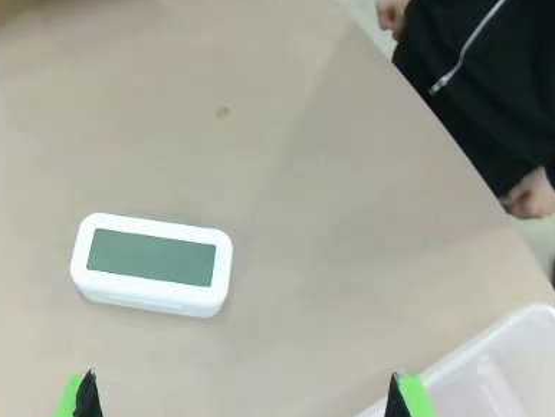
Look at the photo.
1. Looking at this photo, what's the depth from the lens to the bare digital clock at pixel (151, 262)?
Roughly 430 millimetres from the viewpoint.
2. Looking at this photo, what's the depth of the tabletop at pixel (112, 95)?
Roughly 557 millimetres from the viewpoint.
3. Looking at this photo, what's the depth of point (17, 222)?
Roughly 470 millimetres from the viewpoint.
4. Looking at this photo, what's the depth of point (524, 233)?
Roughly 1695 millimetres from the viewpoint.
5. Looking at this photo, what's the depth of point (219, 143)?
Roughly 552 millimetres from the viewpoint.
